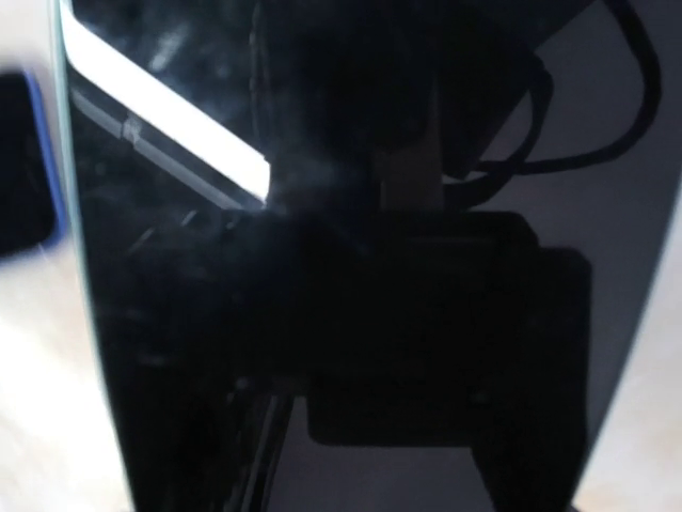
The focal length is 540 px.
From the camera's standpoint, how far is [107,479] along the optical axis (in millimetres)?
192

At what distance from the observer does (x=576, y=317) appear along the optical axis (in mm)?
280

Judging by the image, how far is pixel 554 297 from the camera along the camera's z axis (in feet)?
0.908

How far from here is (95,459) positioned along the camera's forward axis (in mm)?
191

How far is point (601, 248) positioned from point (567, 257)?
0.021 meters

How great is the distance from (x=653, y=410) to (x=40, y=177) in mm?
264

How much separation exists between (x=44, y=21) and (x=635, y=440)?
0.960 feet

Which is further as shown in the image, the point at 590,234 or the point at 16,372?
the point at 590,234

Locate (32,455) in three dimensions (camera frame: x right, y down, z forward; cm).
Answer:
(-12.0, 7.8, 18.8)

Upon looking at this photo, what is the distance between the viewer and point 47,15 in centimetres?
16.9

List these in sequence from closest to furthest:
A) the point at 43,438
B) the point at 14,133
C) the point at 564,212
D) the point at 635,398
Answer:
the point at 14,133 < the point at 43,438 < the point at 635,398 < the point at 564,212

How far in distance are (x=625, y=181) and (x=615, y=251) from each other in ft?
0.125

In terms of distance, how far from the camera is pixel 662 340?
0.214 m

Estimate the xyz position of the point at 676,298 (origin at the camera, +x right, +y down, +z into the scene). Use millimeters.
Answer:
(144, 18, 213)

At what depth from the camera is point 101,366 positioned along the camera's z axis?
7.37 inches

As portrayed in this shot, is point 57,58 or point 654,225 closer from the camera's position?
point 57,58

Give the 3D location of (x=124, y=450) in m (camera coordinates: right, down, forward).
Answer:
(-0.082, 0.074, 0.192)

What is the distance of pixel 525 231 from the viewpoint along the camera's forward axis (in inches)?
10.47

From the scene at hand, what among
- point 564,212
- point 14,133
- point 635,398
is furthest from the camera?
point 564,212

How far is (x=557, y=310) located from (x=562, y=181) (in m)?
0.069

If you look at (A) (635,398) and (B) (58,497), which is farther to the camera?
(A) (635,398)

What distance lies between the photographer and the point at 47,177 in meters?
0.169

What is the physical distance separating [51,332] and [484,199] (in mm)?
199
